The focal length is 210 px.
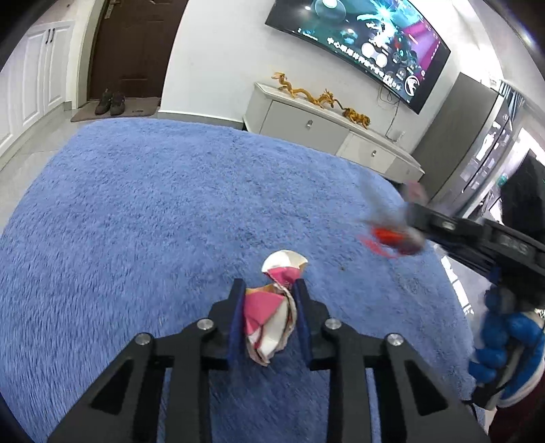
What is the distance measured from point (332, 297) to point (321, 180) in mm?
176

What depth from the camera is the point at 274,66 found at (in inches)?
41.32

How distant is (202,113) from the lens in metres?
1.230

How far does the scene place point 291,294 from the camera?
0.114 meters

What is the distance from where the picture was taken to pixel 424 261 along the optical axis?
0.253m

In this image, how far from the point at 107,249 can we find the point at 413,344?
0.917 ft

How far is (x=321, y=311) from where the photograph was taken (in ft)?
0.293

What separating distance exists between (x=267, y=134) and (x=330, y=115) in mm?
420

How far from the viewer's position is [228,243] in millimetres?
158

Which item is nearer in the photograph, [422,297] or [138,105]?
[422,297]

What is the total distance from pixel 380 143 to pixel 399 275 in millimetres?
1541

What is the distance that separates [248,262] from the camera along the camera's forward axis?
0.503 ft

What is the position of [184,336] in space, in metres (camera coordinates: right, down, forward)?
(-0.032, 0.041, 0.068)

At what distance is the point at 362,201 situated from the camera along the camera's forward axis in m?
0.286

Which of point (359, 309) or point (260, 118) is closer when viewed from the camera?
point (359, 309)

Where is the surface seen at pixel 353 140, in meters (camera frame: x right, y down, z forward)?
(0.604, -0.639, 1.316)

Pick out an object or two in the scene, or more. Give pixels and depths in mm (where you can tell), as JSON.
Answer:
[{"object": "crumpled pink-and-white paper wrapper", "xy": [273, 317], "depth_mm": 100}, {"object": "blue shag rug", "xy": [153, 218], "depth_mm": 147}, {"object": "white TV cabinet", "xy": [307, 123], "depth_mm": 1151}, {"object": "wall-mounted TV", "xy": [368, 44]}]
